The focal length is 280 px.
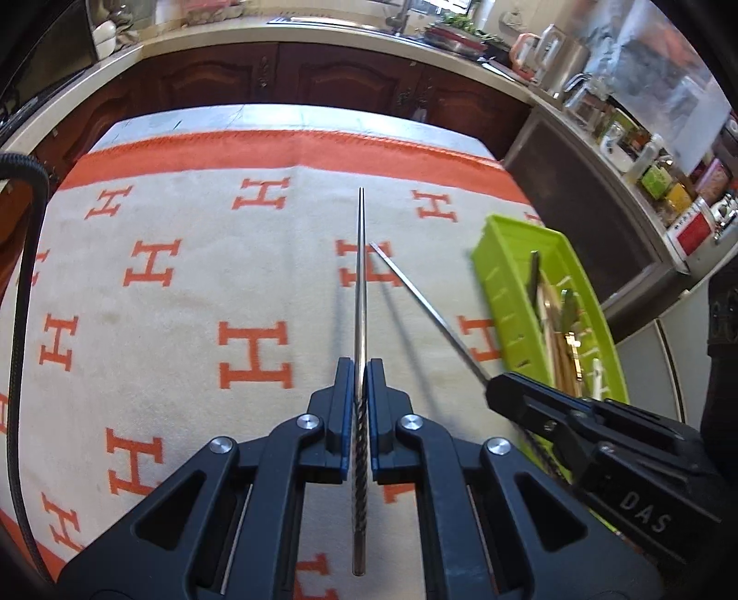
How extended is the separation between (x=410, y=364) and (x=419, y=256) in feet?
0.340

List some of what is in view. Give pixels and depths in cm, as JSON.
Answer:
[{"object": "cream cloth", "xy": [185, 286], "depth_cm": 18.8}, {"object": "counter", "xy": [277, 118], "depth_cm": 35.9}]

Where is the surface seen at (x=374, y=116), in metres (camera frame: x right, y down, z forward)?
(0.023, -0.305, 0.427)

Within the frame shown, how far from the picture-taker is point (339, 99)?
2.237 ft

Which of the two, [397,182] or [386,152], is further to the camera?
[386,152]

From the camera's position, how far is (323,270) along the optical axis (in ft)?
0.733

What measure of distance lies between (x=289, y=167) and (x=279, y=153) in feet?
0.111

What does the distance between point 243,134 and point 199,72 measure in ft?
1.784

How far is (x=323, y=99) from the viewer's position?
67.8 cm

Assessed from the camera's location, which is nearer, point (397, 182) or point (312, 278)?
point (312, 278)

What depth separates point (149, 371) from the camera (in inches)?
5.86

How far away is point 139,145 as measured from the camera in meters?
0.269

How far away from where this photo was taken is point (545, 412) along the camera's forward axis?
0.318 feet

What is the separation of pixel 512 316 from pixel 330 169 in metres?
0.241

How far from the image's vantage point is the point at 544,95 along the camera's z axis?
2.320 feet

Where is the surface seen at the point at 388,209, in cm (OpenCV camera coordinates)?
(2.7, -8.4, 28.1)

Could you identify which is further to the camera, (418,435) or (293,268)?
(293,268)

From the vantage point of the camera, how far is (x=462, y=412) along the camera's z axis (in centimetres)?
18.5
